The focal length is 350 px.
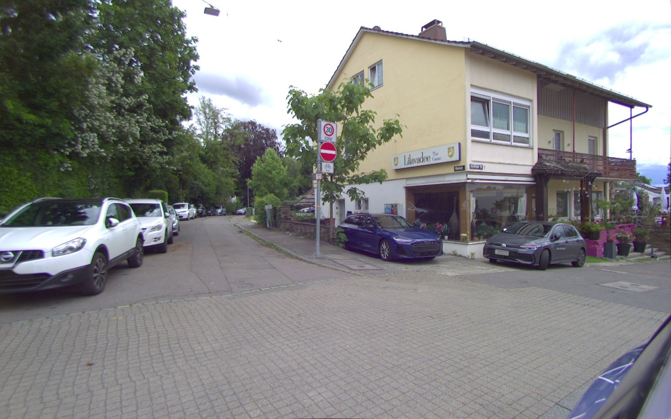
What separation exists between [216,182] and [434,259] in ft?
156

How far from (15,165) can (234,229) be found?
44.0 feet

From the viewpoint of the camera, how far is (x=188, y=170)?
117 ft

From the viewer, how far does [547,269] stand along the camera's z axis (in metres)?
10.0

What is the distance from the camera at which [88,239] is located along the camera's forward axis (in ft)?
18.2

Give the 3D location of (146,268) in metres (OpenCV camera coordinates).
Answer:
(-4.22, 1.39, 7.96)

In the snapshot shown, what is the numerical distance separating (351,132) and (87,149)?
836 centimetres

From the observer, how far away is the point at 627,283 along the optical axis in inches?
334

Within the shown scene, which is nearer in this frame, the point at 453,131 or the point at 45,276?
the point at 45,276

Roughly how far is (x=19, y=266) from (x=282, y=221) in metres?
14.2

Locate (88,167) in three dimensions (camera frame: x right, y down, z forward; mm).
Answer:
(-7630, -1165, 10905)

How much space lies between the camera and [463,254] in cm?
1220

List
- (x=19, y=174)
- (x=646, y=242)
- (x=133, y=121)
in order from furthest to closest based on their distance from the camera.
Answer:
1. (x=646, y=242)
2. (x=133, y=121)
3. (x=19, y=174)

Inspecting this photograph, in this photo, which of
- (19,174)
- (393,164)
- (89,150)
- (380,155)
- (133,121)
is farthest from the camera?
(380,155)

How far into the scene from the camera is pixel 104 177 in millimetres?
11883

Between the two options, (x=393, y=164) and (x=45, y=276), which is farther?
(x=393, y=164)

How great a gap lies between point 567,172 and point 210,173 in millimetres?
39523

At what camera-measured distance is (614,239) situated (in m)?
15.7

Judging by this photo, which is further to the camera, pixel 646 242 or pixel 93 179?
pixel 646 242

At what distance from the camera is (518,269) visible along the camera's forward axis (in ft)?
32.1

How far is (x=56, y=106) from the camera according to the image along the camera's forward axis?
28.1ft

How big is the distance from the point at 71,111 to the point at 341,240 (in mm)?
9012

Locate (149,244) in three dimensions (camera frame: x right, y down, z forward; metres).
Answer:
(-5.25, 1.09, 10.00)
